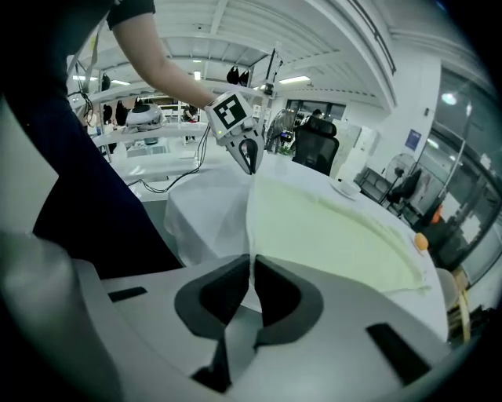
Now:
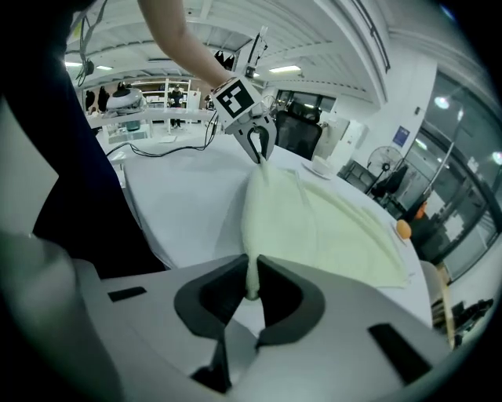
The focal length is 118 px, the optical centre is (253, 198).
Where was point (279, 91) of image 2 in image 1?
[288, 101]
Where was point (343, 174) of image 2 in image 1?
[358, 182]
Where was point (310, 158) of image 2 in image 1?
[327, 170]
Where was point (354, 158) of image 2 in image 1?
[368, 165]
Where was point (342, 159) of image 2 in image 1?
[356, 167]
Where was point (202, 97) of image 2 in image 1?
hidden
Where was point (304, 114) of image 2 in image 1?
[321, 127]
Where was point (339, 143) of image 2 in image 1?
[352, 150]
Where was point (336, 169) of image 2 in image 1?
[351, 177]
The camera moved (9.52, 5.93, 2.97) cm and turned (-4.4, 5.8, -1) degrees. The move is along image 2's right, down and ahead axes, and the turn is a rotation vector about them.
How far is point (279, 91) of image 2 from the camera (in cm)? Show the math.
In image 1: (288, 101)
Lens distortion: too large to triangulate
Estimated depth ≈ 418.2 cm
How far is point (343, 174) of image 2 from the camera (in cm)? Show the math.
In image 1: (358, 182)
Lens distortion: too large to triangulate
Estimated depth ≈ 250.7 cm
